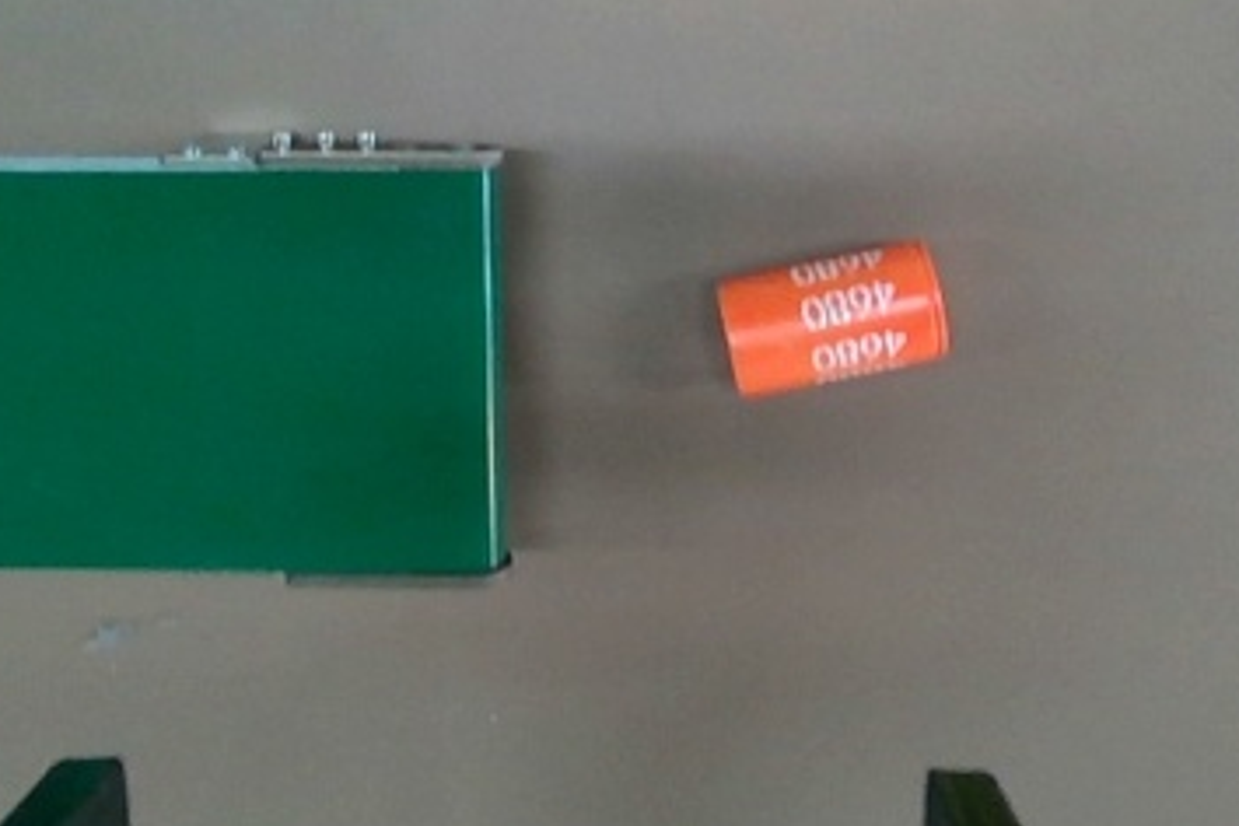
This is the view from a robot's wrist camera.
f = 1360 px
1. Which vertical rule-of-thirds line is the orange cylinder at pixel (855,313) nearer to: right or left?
Right.
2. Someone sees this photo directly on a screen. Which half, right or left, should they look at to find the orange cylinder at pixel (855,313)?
Right.
